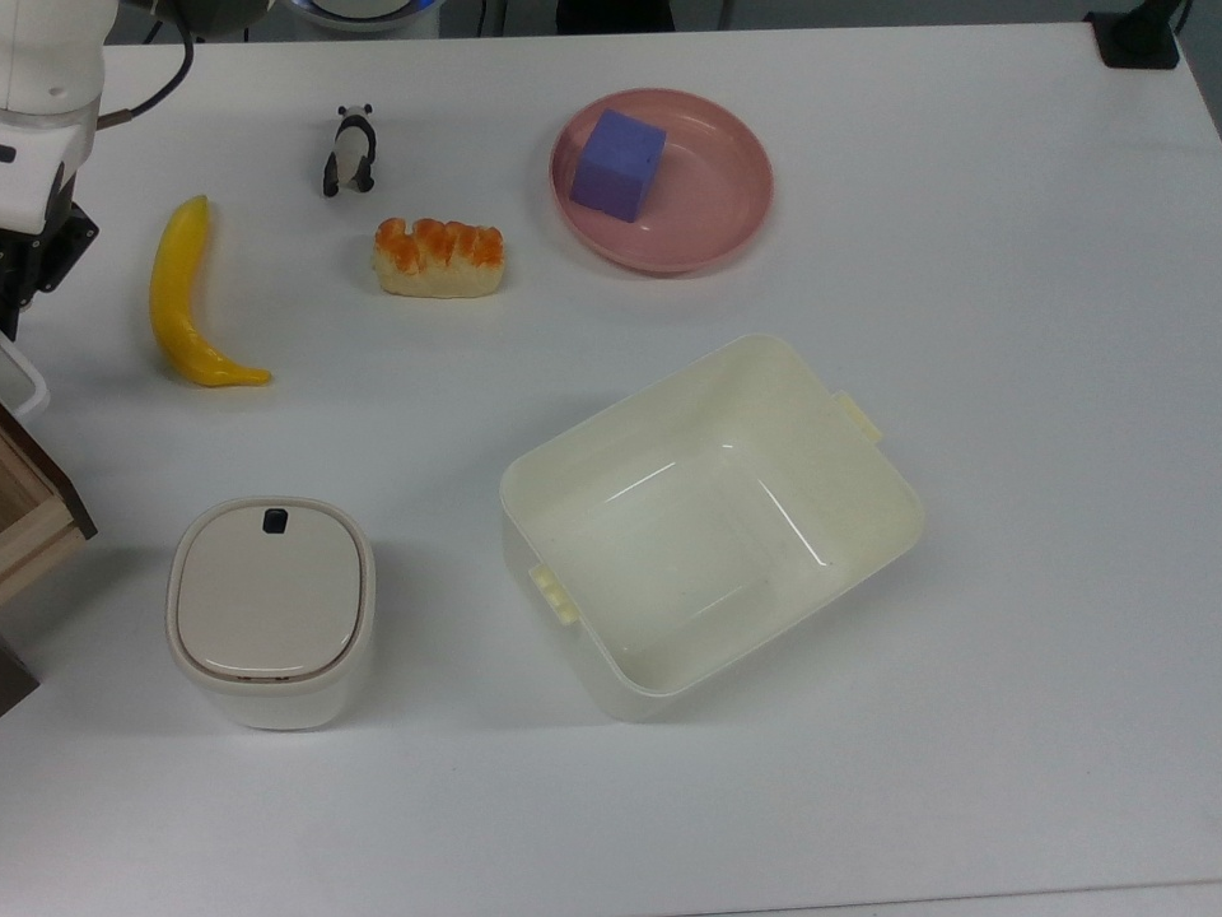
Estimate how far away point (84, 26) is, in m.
0.561
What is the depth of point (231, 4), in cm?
62.9
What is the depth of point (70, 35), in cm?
56.0
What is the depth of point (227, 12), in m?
0.635
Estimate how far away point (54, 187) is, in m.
0.614
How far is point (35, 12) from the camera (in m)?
0.542
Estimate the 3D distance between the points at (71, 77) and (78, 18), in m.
0.041
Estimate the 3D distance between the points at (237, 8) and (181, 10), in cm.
3.2
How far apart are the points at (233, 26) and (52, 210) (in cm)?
15.1
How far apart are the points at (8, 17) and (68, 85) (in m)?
0.052
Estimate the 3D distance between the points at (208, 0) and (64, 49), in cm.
9.9
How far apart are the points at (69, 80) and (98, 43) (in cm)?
2.4
